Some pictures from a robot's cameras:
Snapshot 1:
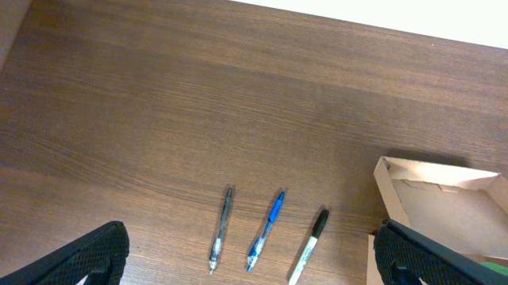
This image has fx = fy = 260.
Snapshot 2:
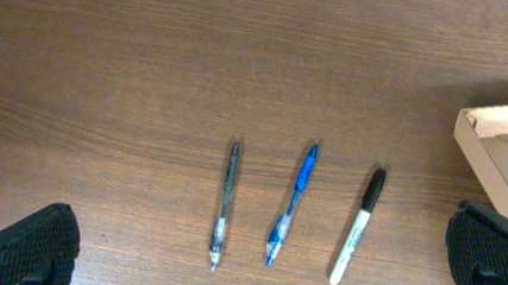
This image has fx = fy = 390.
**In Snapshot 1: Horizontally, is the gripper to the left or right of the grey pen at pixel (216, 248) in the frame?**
right

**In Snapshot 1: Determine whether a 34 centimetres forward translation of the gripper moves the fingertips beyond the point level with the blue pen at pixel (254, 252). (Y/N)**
Y

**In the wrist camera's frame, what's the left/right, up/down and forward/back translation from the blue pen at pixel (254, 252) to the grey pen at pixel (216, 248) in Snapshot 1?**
left by 6.5 centimetres; up by 0.7 centimetres; forward by 0.3 centimetres

